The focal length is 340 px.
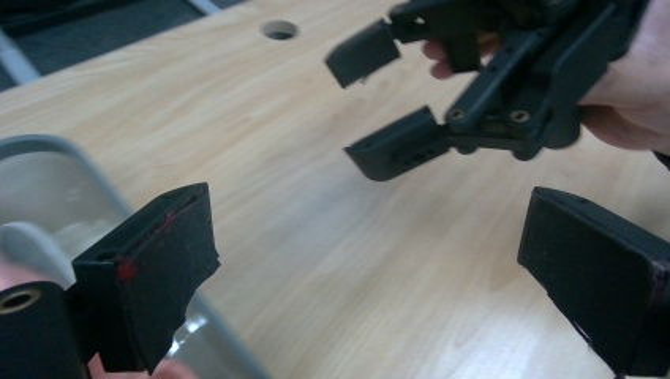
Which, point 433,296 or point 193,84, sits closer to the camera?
point 433,296

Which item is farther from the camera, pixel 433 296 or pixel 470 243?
pixel 470 243

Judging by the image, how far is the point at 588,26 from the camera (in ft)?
0.419

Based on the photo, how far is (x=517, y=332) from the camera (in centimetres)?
26.2

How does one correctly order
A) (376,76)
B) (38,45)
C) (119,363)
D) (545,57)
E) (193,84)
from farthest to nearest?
1. (38,45)
2. (376,76)
3. (193,84)
4. (545,57)
5. (119,363)

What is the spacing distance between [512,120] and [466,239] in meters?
0.194

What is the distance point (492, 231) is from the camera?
1.029 feet

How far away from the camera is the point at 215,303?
0.822ft

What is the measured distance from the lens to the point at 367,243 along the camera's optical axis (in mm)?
293

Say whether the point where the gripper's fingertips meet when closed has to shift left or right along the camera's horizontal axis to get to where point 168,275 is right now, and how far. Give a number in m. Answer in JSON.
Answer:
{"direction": "left", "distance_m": 0.046}

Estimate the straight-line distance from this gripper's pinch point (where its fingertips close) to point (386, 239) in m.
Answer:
0.191

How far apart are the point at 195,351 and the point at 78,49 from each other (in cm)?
153.2

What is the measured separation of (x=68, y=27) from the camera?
4.520 ft

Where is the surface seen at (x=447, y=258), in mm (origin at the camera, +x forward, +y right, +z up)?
(293, 97, -58)

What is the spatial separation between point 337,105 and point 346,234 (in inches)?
6.49

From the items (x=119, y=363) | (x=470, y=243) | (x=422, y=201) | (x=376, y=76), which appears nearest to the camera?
(x=119, y=363)

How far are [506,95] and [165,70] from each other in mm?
382

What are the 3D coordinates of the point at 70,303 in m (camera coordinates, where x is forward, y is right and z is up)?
(0.060, -0.047, -0.020)

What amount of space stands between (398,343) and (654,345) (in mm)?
206

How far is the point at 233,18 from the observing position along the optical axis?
1.544 feet

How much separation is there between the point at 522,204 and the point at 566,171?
82 millimetres

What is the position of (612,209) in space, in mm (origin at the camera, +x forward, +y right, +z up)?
(344, 281, -20)

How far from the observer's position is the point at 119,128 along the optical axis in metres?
0.337

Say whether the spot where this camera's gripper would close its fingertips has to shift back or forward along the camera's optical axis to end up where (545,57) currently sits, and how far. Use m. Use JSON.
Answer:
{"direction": "forward", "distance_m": 0.019}

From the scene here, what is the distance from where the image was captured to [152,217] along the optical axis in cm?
7.5

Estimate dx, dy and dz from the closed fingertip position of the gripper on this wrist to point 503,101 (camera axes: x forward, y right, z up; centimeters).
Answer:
(2.5, 5.9, 4.3)

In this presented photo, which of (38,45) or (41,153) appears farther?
(38,45)
